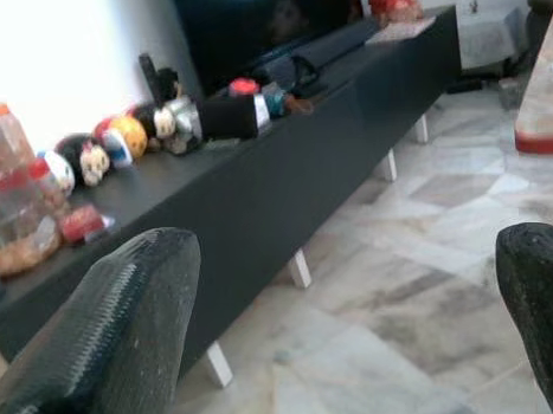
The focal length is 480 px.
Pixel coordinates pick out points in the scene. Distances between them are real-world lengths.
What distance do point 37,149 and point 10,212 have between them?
32.6 centimetres

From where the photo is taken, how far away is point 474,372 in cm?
100.5

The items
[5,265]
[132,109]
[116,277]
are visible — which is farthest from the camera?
[132,109]

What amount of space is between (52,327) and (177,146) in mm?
1101

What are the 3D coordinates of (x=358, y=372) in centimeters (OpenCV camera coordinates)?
(18.8, 37.9, 109.8)

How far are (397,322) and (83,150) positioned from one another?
2.724 feet

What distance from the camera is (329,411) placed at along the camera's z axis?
103.3 cm

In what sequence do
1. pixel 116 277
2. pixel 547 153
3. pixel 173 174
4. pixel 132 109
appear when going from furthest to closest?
1. pixel 132 109
2. pixel 173 174
3. pixel 547 153
4. pixel 116 277

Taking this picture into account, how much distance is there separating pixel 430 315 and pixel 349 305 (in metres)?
0.218

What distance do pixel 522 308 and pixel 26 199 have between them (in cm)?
85.4

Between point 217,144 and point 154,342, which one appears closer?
point 154,342

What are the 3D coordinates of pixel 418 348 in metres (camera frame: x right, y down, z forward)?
(0.332, 0.330, 1.105)

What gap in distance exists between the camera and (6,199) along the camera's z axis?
789mm

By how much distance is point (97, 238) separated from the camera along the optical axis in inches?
32.64

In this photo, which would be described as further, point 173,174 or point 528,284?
point 173,174

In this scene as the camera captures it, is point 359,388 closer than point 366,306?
Yes

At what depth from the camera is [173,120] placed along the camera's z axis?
1.213m

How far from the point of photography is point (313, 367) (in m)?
1.151

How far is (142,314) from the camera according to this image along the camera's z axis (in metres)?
0.071

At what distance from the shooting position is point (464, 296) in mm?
1198

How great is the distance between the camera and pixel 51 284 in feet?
2.496

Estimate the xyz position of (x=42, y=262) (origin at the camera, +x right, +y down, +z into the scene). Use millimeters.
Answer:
(-379, 89, 812)

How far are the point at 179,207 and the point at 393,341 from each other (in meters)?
0.613
